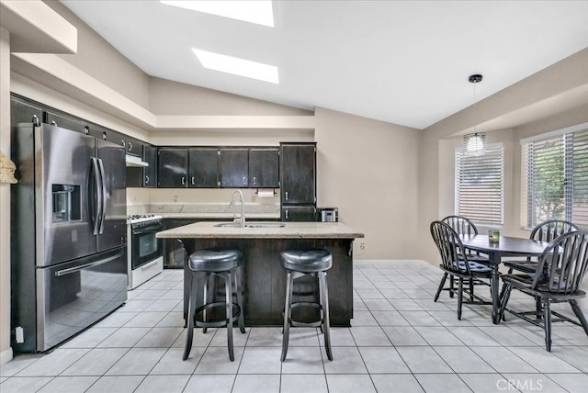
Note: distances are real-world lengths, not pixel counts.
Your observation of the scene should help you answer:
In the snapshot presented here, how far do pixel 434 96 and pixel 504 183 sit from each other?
1.72m

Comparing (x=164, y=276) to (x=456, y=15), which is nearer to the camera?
(x=456, y=15)

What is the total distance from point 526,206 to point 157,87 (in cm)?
632

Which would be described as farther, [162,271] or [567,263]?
[162,271]

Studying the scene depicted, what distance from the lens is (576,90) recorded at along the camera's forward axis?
93.0 inches

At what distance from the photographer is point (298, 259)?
2078 millimetres

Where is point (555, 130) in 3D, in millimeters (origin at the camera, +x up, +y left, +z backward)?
(793, -3156, -3141)

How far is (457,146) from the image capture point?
4.26 metres

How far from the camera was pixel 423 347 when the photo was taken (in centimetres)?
220

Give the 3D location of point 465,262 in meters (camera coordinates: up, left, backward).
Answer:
(-0.68, -1.78, -2.70)

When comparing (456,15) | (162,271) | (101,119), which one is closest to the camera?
(456,15)

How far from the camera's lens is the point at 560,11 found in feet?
6.10

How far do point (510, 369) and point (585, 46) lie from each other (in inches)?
105

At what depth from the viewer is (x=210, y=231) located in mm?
2314

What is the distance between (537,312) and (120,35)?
577 centimetres

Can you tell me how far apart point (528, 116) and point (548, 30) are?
141 cm

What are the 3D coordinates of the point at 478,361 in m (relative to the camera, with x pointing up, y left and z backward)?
(-1.28, -1.43, -2.02)

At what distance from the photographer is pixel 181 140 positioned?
199 inches

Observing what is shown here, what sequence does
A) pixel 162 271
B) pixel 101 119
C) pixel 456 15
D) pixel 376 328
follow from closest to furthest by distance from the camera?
pixel 456 15
pixel 376 328
pixel 101 119
pixel 162 271

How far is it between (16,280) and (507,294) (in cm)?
439

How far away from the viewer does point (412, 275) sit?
164 inches

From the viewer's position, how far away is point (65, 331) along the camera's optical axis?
2.26 meters
